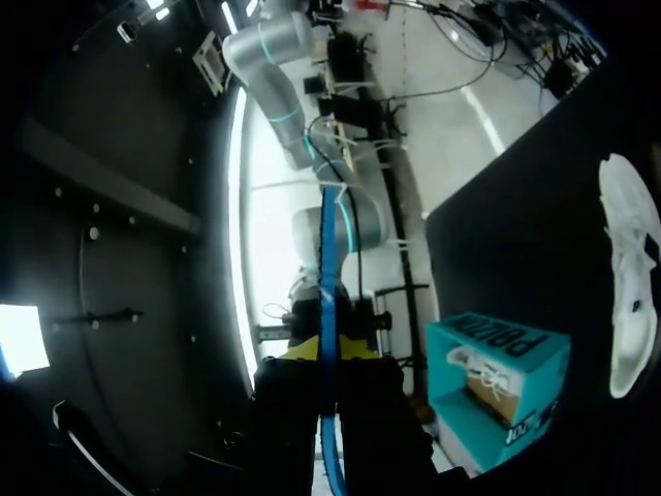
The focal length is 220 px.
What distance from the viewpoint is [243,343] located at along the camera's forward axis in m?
2.555

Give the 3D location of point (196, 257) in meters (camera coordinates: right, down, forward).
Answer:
(-2.058, 0.065, 2.904)

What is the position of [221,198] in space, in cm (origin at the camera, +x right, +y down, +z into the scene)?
(-171.5, -85.8, 305.1)

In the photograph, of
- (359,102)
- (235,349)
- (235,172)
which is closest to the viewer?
(359,102)

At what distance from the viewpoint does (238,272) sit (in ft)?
9.045

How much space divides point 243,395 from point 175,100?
489.1cm

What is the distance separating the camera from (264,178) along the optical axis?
326.2 cm

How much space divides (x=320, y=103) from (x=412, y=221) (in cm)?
190.0

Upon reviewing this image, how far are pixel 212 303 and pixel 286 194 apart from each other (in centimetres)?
200.2

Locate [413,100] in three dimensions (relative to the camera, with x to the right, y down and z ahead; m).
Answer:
(0.923, -1.703, 1.868)

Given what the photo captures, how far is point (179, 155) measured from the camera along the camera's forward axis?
256.1 cm

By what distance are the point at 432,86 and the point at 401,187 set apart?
5.378 ft

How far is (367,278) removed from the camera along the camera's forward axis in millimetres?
3118

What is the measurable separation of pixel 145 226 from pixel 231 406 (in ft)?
9.859

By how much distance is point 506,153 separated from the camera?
32.0 centimetres

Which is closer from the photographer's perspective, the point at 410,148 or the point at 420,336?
the point at 410,148

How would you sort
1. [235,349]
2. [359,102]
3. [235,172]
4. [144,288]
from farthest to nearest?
[235,172]
[235,349]
[359,102]
[144,288]

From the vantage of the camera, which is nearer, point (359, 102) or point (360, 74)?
point (359, 102)

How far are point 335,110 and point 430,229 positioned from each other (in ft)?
6.478

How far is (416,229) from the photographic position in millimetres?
2731

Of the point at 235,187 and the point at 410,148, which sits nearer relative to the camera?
the point at 410,148

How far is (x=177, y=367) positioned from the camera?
1.978 metres

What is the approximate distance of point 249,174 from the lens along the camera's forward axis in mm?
3283
